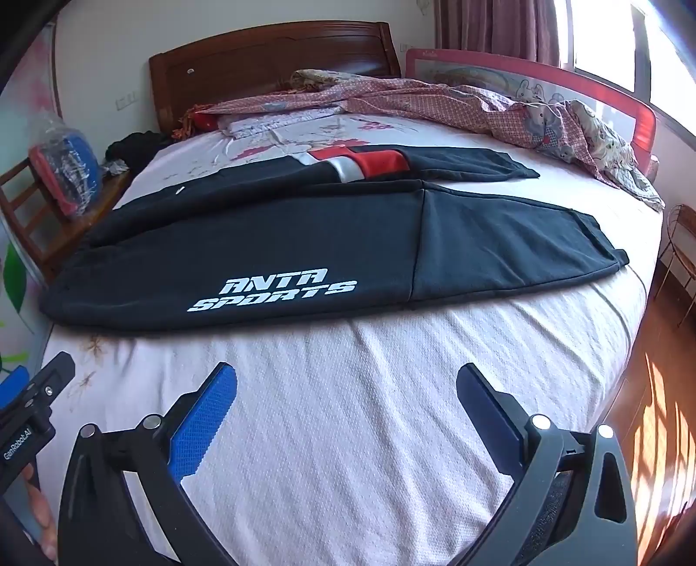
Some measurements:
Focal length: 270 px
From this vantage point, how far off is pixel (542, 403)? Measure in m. ~0.137 metres.
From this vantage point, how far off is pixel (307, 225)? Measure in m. ~0.279 metres.
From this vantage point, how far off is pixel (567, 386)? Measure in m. ~0.141 metres.
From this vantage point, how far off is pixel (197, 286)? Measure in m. ~0.222 metres.
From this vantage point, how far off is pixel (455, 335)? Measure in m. ~0.182 metres.
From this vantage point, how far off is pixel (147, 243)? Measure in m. ~0.279 metres.
